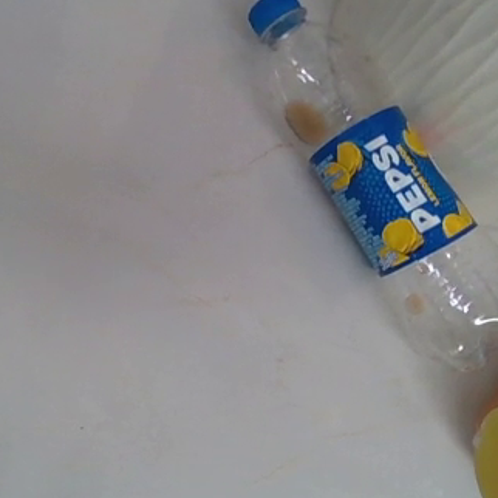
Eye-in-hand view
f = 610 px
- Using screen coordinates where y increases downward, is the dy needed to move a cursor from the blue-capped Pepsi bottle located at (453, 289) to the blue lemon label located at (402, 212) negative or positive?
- negative
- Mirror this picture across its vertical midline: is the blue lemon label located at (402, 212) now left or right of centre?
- left
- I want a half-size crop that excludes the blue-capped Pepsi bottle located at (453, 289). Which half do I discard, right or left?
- right
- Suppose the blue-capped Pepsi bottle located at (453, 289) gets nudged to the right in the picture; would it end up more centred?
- no
